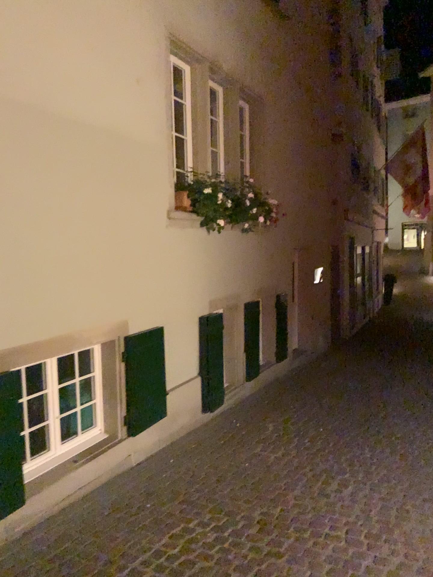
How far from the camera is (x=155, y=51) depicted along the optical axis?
4.28 meters

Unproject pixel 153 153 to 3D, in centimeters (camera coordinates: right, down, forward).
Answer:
(-56, -115, 430)

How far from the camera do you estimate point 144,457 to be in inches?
162

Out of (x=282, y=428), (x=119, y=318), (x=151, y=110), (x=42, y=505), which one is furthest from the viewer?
(x=282, y=428)

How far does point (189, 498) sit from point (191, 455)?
0.78 metres

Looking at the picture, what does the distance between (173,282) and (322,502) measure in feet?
7.66

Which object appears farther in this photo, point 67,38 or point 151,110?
point 151,110

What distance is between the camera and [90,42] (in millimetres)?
3465

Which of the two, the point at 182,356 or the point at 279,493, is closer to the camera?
the point at 279,493

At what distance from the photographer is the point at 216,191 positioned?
15.9ft

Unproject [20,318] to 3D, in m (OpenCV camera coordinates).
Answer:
(-1.21, 0.22, 2.99)

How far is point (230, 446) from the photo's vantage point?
4.39 metres

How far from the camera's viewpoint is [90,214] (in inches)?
140

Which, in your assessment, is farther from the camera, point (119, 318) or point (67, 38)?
point (119, 318)

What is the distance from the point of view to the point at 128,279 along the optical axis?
13.2ft

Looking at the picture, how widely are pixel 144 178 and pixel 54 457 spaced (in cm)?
234

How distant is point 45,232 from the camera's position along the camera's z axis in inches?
124

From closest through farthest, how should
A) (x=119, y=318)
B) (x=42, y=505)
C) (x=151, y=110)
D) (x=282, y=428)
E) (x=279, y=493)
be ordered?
(x=42, y=505) < (x=279, y=493) < (x=119, y=318) < (x=151, y=110) < (x=282, y=428)

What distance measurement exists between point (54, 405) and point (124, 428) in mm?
721

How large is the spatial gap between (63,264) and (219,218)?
188 centimetres

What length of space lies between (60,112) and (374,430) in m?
3.94

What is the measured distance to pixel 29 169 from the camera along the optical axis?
3.00m

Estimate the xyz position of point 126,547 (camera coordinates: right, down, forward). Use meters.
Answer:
(-0.52, 1.54, 2.78)
